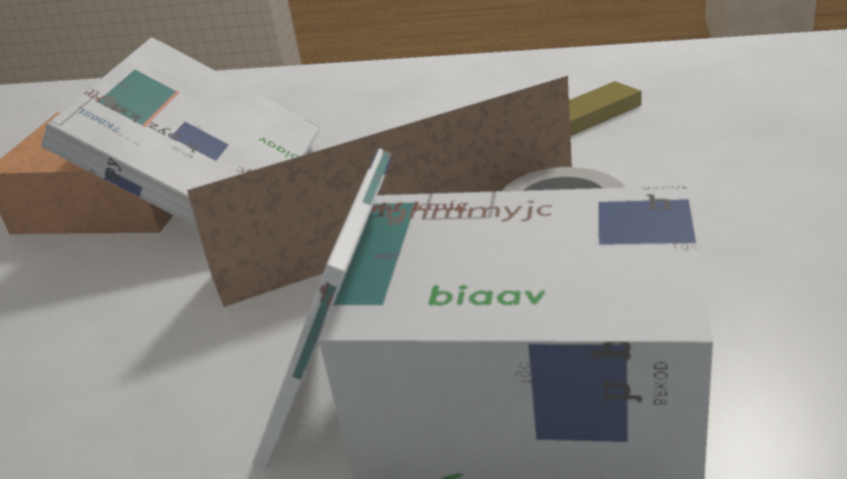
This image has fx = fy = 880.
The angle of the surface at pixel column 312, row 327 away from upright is 0 degrees.
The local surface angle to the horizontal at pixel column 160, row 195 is 90 degrees.
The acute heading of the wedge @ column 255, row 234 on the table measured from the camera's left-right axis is 23 degrees.
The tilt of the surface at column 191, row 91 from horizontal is 34 degrees.
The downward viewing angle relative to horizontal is 32 degrees.
